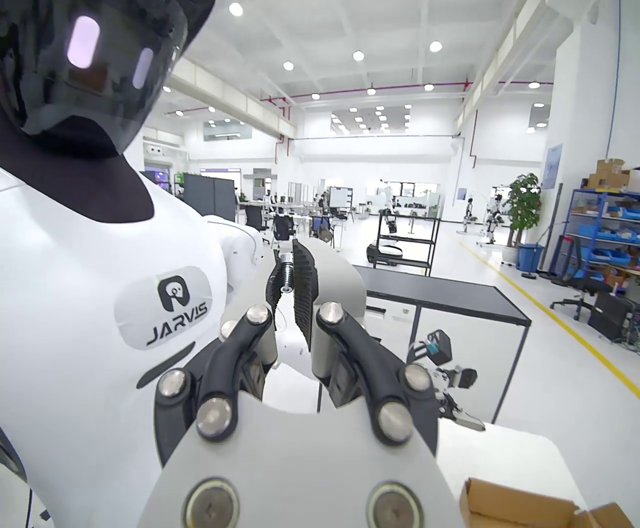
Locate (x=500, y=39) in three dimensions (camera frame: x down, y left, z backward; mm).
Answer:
(-4143, -3748, -4212)

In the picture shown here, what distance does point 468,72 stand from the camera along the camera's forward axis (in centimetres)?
543.7

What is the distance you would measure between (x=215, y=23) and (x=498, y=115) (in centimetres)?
702.4

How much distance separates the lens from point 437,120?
6524mm

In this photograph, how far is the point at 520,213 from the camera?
176.89 inches

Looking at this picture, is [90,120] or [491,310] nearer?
[90,120]

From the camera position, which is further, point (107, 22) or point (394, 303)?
point (394, 303)

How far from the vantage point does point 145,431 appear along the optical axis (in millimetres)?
235

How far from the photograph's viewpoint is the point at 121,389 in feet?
0.637

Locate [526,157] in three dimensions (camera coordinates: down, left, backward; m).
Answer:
(-2.464, -5.630, -5.829)

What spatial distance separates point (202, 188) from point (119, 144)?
17.663ft

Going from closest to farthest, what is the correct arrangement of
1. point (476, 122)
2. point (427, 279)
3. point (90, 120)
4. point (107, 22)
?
point (107, 22) → point (90, 120) → point (427, 279) → point (476, 122)

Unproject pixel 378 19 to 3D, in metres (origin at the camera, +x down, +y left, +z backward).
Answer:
(-4.359, -1.318, -4.250)

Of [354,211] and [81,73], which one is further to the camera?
[354,211]

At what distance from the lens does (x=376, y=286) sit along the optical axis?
1.057 m

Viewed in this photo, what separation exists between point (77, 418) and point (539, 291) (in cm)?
485.1

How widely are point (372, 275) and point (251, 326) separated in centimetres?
118.4

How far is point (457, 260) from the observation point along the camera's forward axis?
497.7 centimetres

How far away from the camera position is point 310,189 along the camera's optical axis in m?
7.150

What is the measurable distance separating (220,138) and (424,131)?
5838 mm

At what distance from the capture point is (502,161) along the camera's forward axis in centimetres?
609.1

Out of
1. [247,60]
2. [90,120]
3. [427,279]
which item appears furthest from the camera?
[247,60]

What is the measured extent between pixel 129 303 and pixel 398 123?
806.3 cm
